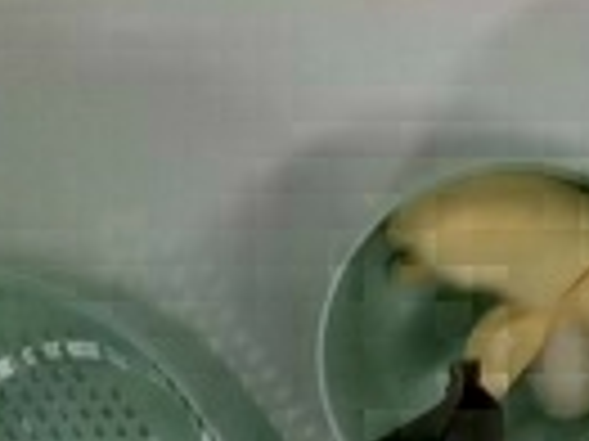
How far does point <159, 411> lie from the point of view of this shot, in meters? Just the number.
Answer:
0.50
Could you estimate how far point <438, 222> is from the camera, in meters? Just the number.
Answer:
0.45
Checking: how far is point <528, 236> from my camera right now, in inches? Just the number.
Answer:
18
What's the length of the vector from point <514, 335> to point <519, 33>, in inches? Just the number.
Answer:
4
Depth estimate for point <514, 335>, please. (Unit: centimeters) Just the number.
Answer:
44
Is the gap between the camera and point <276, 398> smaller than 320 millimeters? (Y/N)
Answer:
N
